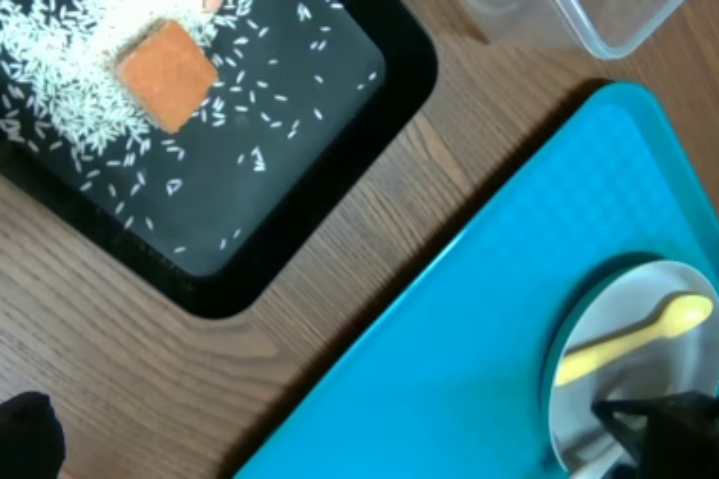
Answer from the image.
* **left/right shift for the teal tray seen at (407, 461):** Right: 4 cm
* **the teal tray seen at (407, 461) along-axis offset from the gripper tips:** 23 cm
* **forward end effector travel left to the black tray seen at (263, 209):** 23 cm
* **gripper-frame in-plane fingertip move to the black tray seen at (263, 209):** Left: 5 cm, then down: 8 cm
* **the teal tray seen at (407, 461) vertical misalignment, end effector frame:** Down: 26 cm
